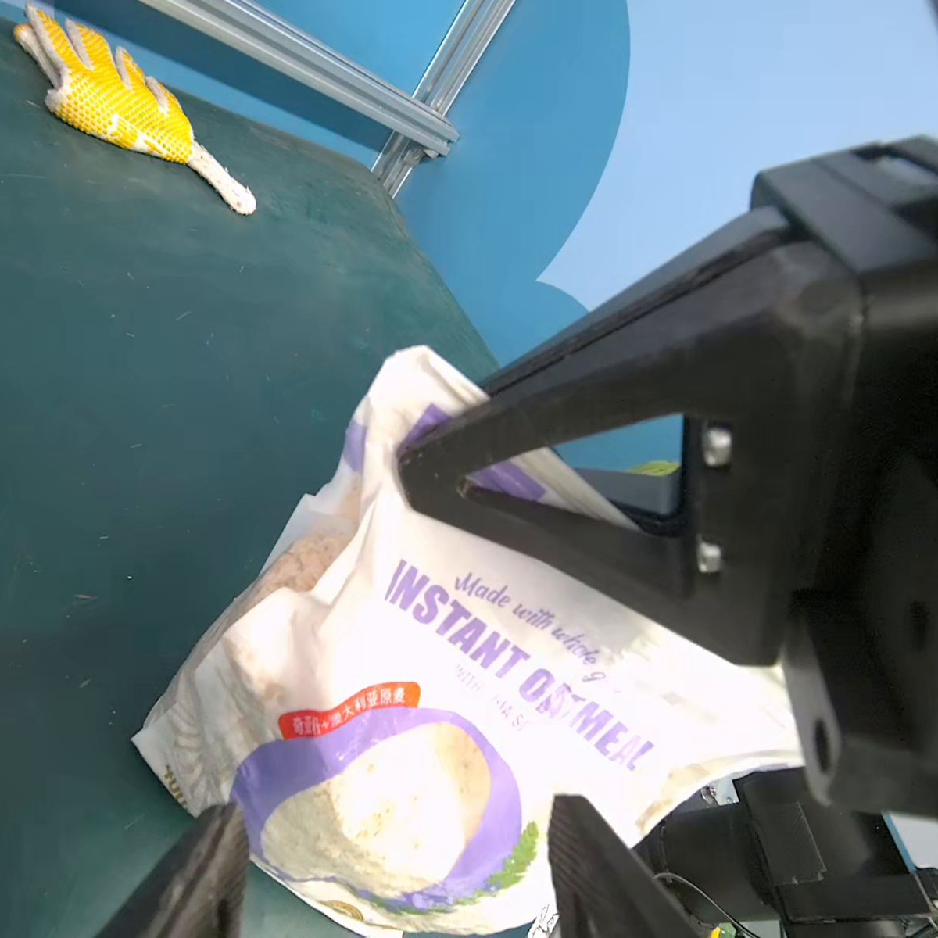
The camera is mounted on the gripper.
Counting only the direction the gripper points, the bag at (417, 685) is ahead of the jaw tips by 38mm.
